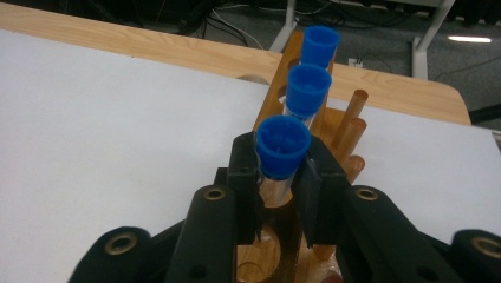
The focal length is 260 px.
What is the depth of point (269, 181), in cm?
8.8
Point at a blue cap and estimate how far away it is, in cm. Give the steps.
Pixel: (284, 138)
Opposite edges: (283, 116), (283, 178)
Size in pixels = 178 - 116 = 62 px
Real size ≈ 2.1 cm
Distance from the camera = focal length * real size / size in pixels = 260 * 2.1 / 62 = 8.8 cm
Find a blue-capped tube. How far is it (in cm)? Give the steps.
Pixel: (308, 79)
Opposite edges: (288, 84), (321, 101)
Size in pixels = sqrt((321 - 288)^2 + (101 - 84)^2) = 37 px
Real size ≈ 1.2 cm
Distance from the camera = focal length * real size / size in pixels = 260 * 1.2 / 37 = 8.4 cm
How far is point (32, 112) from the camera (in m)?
0.262
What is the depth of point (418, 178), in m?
0.212
